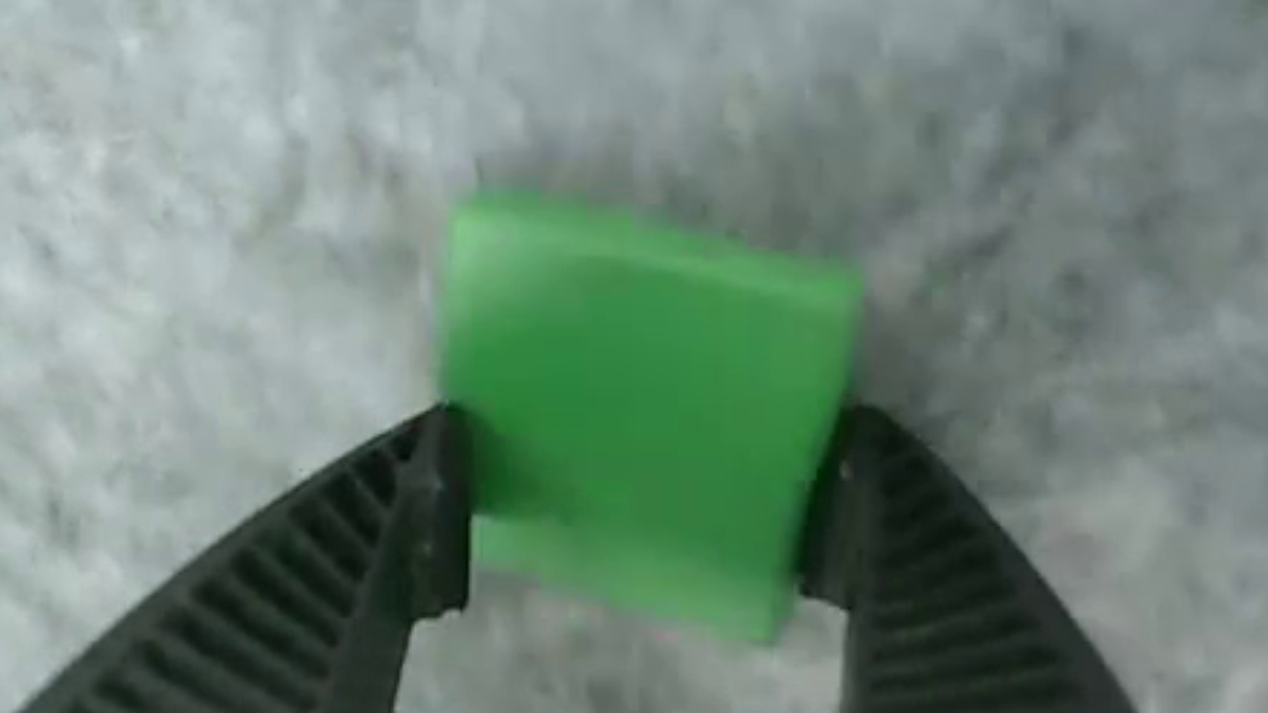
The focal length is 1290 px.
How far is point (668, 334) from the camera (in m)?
0.11
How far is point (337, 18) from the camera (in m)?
0.12
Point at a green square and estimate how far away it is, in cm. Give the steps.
Pixel: (642, 363)
Opposite edges: (438, 381), (828, 453)
Span in pixels = sqrt((828 - 438)**2 + (453 - 381)**2) = 397 px
True span ~ 3.5 cm
Depth = focal length * true span / span in pixels = 1290 * 3.5 / 397 = 11.4 cm
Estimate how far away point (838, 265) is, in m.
0.11
